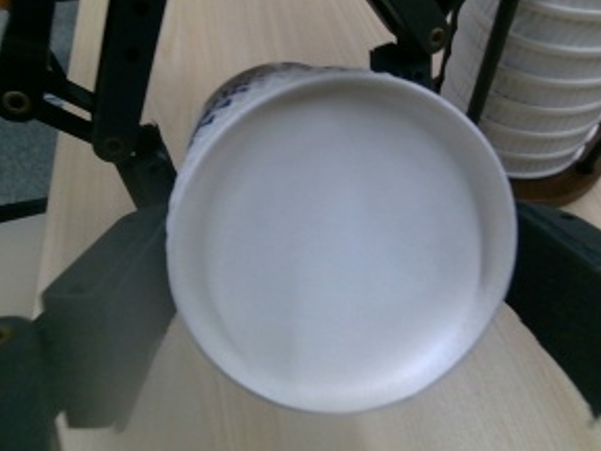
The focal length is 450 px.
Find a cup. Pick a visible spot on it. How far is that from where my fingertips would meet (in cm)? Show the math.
Where the fingertips would meet: at (336, 227), depth ≈ 11.2 cm
Cup: at (342, 219), depth ≈ 7.1 cm
Ahead = object depth - fingertip depth = 7.1 - 11.2 = -4.1 cm
Right of the fingertips ≈ -0.2 cm
Down from the fingertips ≈ -0.4 cm
Total distance = sqrt(ahead^2 + right^2 + down^2) = sqrt((-4.1)^2 + (-0.2)^2 + (-0.4)^2) = 4.1 cm
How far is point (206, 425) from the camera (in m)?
0.183
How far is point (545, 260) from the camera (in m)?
0.079
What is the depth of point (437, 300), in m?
0.075
